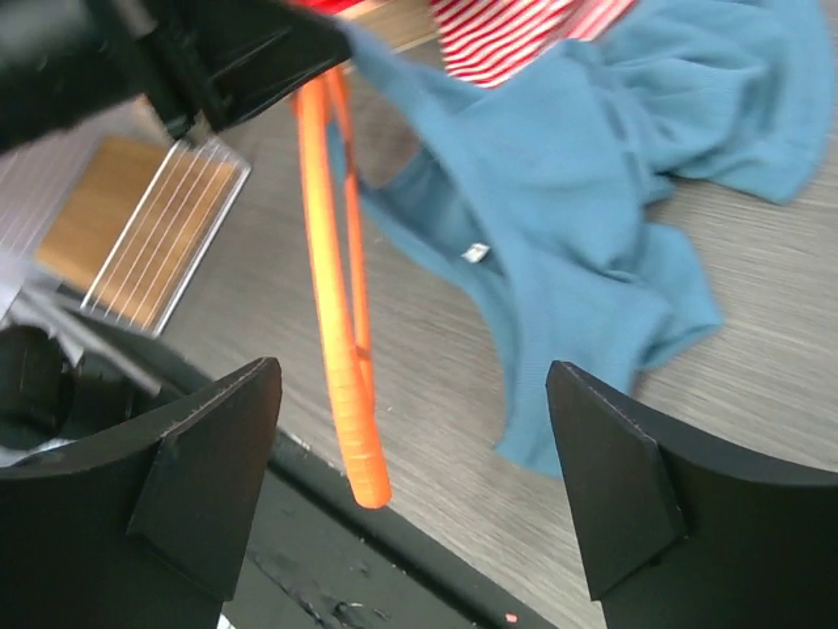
the small white label near x=478, y=249 offset from gripper (L/R) ... Right 42 millimetres.
lens-to-small white label near x=478, y=249 distance ... 360 millimetres.
